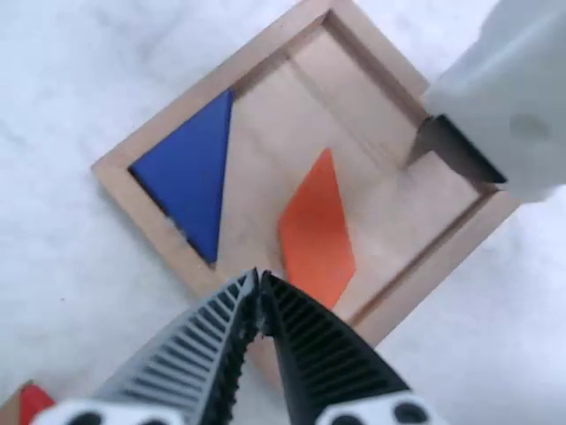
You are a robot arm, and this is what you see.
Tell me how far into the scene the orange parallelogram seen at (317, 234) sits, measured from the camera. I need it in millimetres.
Around 156mm.
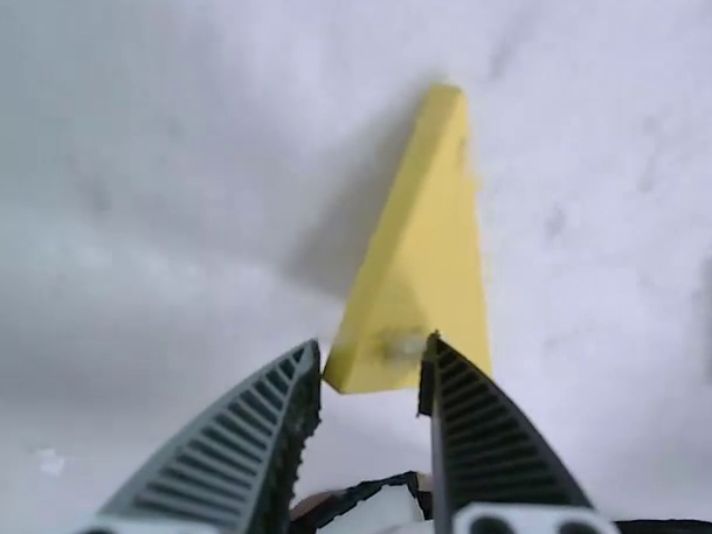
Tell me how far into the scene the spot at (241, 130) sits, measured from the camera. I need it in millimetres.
Around 112mm.
